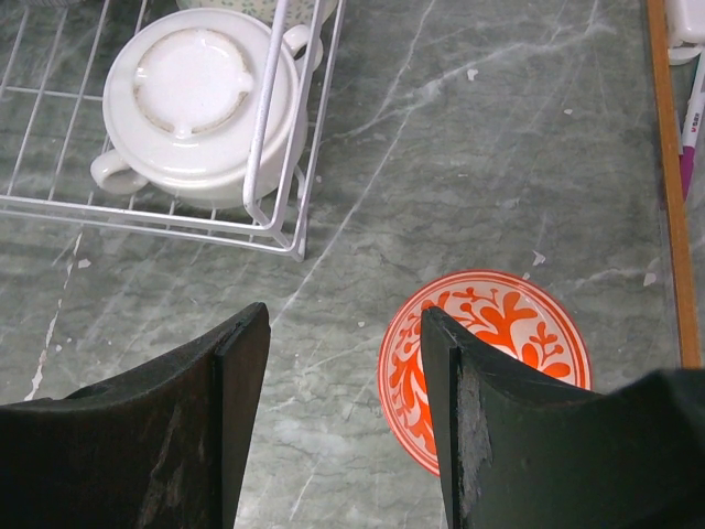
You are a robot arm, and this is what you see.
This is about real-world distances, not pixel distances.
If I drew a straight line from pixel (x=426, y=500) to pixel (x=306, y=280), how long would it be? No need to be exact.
16 cm

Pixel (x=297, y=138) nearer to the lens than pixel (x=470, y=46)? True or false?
True

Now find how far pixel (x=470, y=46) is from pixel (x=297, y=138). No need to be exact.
18 cm

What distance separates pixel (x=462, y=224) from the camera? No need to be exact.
31 cm

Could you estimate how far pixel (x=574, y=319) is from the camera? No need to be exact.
29 cm

